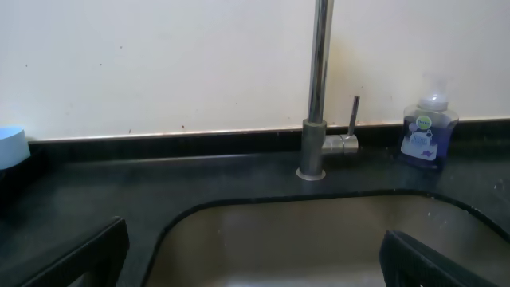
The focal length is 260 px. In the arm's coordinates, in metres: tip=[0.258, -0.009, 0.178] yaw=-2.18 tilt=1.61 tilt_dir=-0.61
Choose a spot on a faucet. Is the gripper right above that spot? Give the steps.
Faucet: pixel (319, 144)
Where the gripper would land: below the picture
Gap right in the picture ≈ 0.088 m
Gap up in the picture ≈ 0.290 m
Picture right, in the arm's axes = (cos(yaw), sin(yaw)) = (cos(-2.18), sin(-2.18)) = (-0.572, -0.820)
Picture up, in the arm's axes = (-sin(yaw), cos(yaw)) = (0.820, -0.572)
Move = gap right × picture right + gap up × picture up = 0.088 × (-0.572, -0.820) + 0.290 × (0.820, -0.572) = (0.187, -0.238) m
New position = tip + move = (0.258, -0.009) + (0.187, -0.238) = (0.445, -0.247) m
Distance to move = √(0.187² + (-0.238)²) = 0.303 m
Lined up (within 0.02 m)? 0.303 ≥ 0.02, so no
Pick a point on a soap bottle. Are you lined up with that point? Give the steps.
Soap bottle: pixel (431, 120)
Where the gripper would land: below the picture
Gap right in the picture ≈ 0.278 m
Gap up in the picture ≈ 0.330 m
Picture right, in the arm's axes = (cos(yaw), sin(yaw)) = (cos(-2.18), sin(-2.18)) = (-0.572, -0.820)
Picture up, in the arm's axes = (-sin(yaw), cos(yaw)) = (0.820, -0.572)
Move = gap right × picture right + gap up × picture up = 0.278 × (-0.572, -0.820) + 0.330 × (0.820, -0.572) = (0.112, -0.417) m
New position = tip + move = (0.258, -0.009) + (0.112, -0.417) = (0.370, -0.426) m
Distance to move = √(0.112² + (-0.417)²) = 0.432 m
Lined up (within 0.02 m)? 0.432 ≥ 0.02, so no
